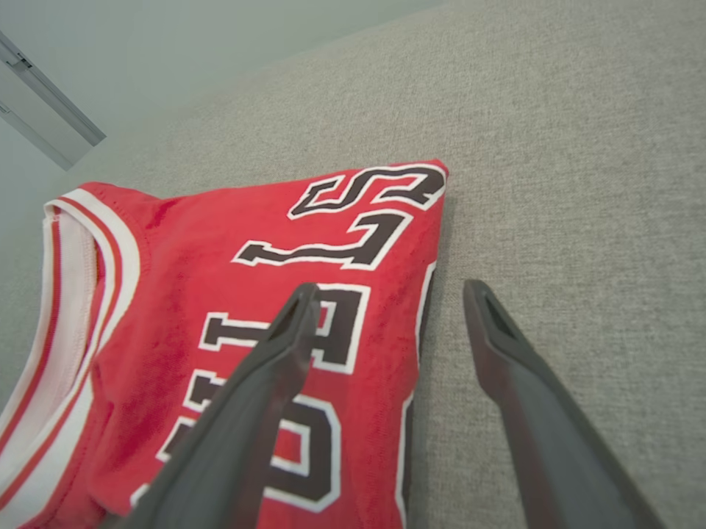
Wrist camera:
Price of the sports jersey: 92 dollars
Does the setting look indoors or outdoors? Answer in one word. Indoors
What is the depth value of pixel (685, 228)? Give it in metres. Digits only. 0.109
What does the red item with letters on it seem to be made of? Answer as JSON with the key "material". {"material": "fabric"}
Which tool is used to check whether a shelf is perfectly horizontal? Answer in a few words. A spirit level
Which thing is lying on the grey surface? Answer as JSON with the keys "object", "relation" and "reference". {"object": "red garment", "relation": "on", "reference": "grey surface"}
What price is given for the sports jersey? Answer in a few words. 92 dollars
